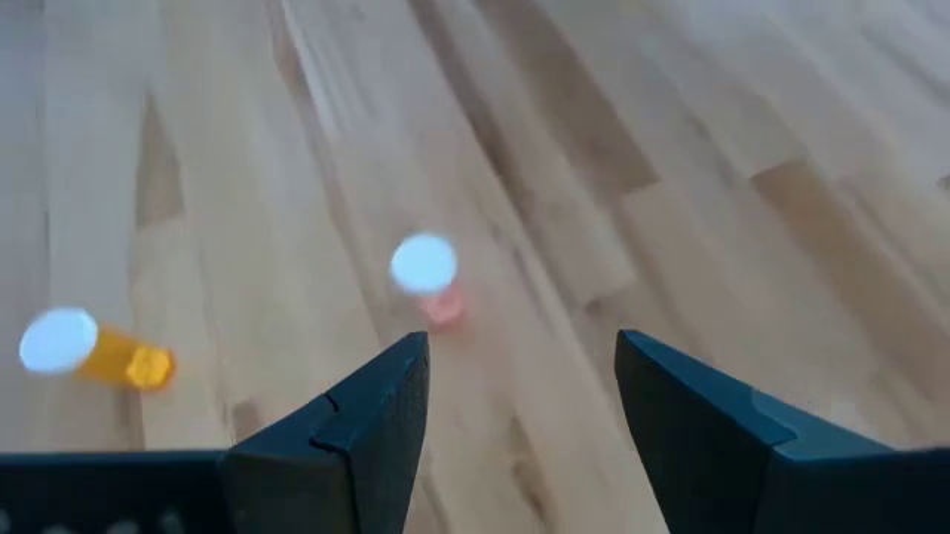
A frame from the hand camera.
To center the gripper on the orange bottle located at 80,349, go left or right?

left

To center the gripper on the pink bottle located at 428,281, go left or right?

left

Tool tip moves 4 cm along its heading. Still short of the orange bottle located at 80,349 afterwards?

yep

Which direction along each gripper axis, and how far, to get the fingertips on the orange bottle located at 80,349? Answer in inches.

left: 7.4 in, then down: 2.0 in, then forward: 3.5 in

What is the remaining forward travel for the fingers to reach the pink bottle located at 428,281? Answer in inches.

3.5 in

